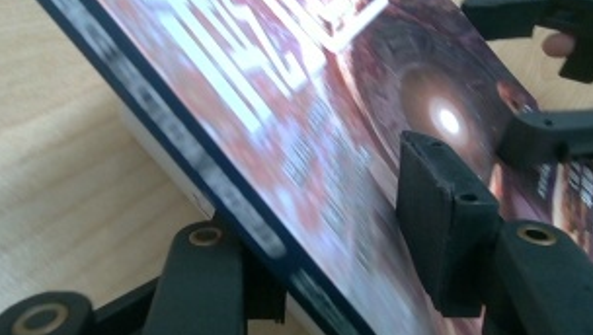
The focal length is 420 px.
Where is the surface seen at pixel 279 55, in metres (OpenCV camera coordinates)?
(-0.004, -0.027, 0.100)

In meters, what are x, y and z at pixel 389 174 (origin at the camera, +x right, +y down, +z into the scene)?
(0.024, 0.002, 0.109)

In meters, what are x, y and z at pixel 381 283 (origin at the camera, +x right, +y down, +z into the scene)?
(0.016, 0.022, 0.081)

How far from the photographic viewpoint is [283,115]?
87mm

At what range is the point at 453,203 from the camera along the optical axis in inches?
2.83

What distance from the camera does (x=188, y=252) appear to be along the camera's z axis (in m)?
0.07

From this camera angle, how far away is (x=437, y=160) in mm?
85

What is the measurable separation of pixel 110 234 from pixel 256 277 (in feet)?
0.22

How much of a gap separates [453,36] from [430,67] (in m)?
0.03

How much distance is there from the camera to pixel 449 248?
2.89 inches

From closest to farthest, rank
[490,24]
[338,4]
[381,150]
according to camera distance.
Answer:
[381,150], [338,4], [490,24]

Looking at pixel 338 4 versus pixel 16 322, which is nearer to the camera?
pixel 16 322

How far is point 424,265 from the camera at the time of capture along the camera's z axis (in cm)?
8.5

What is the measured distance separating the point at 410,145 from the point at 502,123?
103mm

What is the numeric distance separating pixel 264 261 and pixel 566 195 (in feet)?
0.52

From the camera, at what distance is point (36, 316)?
0.185ft

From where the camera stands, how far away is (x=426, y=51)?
17.1cm

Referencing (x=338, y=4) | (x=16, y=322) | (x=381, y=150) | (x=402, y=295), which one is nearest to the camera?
(x=16, y=322)

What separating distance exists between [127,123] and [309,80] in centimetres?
7.0

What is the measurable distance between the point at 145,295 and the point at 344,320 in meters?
0.03

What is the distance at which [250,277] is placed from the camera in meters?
0.08

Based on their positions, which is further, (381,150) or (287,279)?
(381,150)

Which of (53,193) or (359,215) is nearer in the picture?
(359,215)
